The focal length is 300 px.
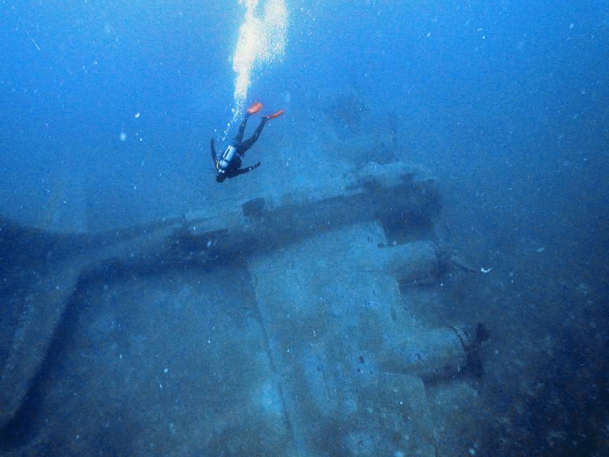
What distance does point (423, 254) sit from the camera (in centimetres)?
610

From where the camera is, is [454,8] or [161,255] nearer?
[161,255]

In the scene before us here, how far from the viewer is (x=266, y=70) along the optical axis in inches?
608

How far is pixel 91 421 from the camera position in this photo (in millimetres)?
4625

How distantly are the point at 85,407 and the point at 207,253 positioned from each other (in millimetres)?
3256

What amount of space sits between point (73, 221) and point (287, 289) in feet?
23.4

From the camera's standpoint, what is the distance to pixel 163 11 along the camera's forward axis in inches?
767

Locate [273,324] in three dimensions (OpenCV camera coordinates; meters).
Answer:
(-0.57, 1.63, 5.17)

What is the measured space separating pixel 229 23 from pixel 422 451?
22.6 m

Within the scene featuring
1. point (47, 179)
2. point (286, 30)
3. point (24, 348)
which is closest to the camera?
point (24, 348)

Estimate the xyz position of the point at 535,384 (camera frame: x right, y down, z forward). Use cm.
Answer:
(364, 251, 530)

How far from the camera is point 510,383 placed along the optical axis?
5.32m

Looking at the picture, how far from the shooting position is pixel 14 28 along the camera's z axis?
94.8 feet

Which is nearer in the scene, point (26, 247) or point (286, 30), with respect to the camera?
point (26, 247)

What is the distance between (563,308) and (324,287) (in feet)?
15.5

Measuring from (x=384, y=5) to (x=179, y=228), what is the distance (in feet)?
123

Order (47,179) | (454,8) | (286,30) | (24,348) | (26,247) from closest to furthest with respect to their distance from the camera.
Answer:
(24,348)
(26,247)
(47,179)
(286,30)
(454,8)

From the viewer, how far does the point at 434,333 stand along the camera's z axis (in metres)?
5.01

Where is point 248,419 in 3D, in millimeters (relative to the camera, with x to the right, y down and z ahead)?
(-889, 2966, 4650)

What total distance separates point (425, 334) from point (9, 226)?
7864 millimetres

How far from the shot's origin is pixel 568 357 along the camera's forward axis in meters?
5.61

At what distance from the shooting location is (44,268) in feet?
18.2

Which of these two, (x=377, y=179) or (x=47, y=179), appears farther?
(x=47, y=179)
